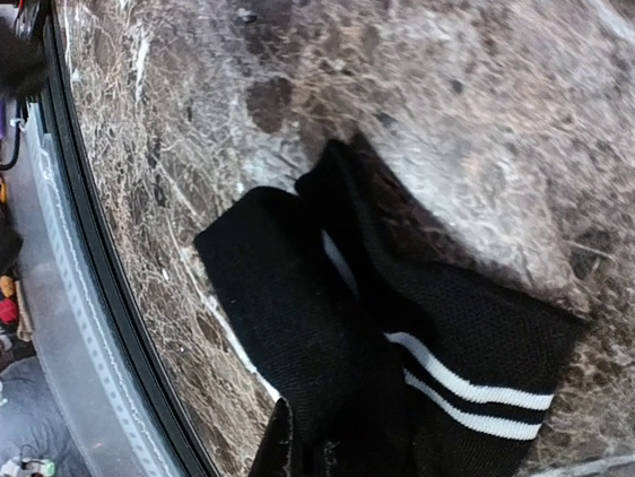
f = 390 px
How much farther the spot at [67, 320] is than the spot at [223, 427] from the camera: 5 inches.
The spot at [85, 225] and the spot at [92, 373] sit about 5 inches from each other.
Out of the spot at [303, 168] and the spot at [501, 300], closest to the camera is the spot at [501, 300].
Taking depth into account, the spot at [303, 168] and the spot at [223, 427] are 5 inches apart.
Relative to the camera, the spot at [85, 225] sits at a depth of 8 inches.
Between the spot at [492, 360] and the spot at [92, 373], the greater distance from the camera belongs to the spot at [92, 373].
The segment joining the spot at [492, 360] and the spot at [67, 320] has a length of 13 inches.
